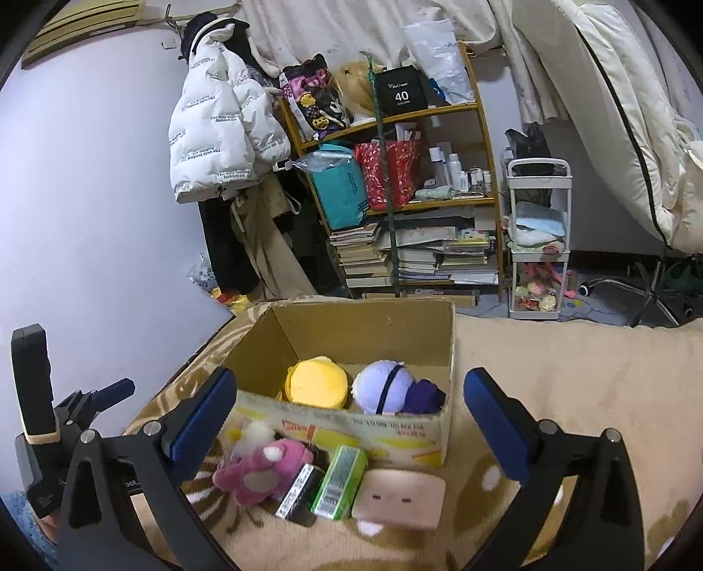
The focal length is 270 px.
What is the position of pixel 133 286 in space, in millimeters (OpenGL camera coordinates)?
(-964, 24, -921)

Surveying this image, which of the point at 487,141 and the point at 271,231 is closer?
the point at 487,141

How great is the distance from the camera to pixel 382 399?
0.270 meters

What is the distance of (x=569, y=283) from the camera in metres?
0.878

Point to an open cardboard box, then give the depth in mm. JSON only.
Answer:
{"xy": [395, 431], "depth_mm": 192}

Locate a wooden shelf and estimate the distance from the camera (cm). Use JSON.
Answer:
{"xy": [425, 206], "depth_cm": 89.6}

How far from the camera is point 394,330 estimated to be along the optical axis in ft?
1.058

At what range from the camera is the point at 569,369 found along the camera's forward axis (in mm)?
250

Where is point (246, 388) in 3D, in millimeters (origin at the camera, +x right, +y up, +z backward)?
(-130, -122, -308)

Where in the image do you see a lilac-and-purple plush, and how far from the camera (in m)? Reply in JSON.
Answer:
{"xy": [386, 386], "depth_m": 0.275}

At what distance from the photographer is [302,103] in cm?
78.8

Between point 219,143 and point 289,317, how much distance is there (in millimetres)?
689

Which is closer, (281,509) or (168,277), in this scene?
(281,509)

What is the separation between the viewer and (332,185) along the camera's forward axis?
920mm

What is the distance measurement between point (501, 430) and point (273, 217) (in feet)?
3.735

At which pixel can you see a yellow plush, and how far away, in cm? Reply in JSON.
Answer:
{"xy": [316, 381], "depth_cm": 31.2}

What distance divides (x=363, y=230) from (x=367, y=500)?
3.102 feet

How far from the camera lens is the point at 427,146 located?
3.020 ft

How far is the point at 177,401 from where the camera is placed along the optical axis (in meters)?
0.427

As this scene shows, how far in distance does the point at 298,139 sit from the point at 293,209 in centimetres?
33.2

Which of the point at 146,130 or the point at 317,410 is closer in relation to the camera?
the point at 317,410

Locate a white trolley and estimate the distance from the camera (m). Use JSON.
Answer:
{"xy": [537, 252], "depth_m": 0.662}

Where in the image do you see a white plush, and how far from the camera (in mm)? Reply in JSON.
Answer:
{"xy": [255, 431], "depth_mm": 266}
